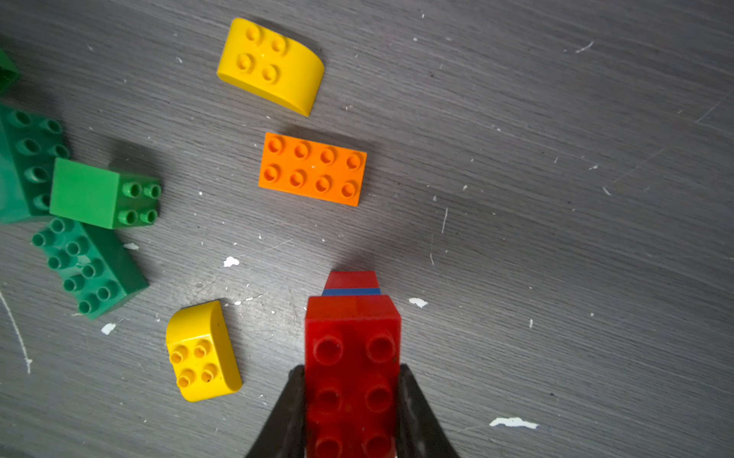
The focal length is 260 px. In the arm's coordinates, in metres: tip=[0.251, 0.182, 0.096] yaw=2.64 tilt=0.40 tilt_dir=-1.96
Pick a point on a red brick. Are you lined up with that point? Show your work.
Red brick: at (351, 376)
Going straight down, the gripper lands at: (355, 377)
Error right in the image: about -0.001 m
Error up in the image: about 0.008 m
Image right, in the arm's axes = (cos(yaw), sin(yaw)) = (cos(2.64), sin(2.64)) = (-0.877, 0.481)
Image up, in the arm's axes = (-sin(yaw), cos(yaw)) = (-0.481, -0.877)
Move = error right * image right + error up * image up = -0.001 * (-0.877, 0.481) + 0.008 * (-0.481, -0.877) = (-0.003, -0.007) m
Goal = tip + move = (0.251, 0.182) + (-0.003, -0.007) = (0.248, 0.175) m
Length of the move = sqrt((-0.003)^2 + (-0.007)^2) = 0.008 m
Lined up (within 0.02 m)? 0.008 < 0.02, so yes
